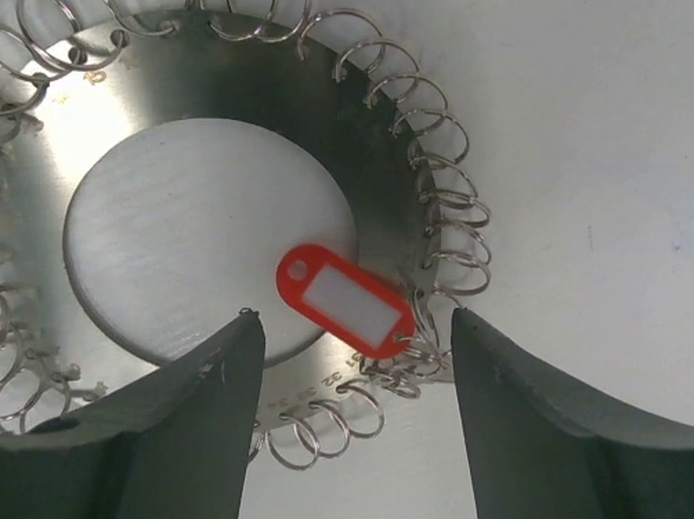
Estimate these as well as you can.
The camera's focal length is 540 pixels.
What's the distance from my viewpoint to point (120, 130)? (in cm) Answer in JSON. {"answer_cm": 14.6}
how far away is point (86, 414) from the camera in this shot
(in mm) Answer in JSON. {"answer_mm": 81}
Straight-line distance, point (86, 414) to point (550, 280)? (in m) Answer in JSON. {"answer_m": 0.158}
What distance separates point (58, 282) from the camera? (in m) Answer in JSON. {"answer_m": 0.161}
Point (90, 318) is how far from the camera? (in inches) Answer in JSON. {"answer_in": 6.6}
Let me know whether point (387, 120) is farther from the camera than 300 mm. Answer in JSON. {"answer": false}
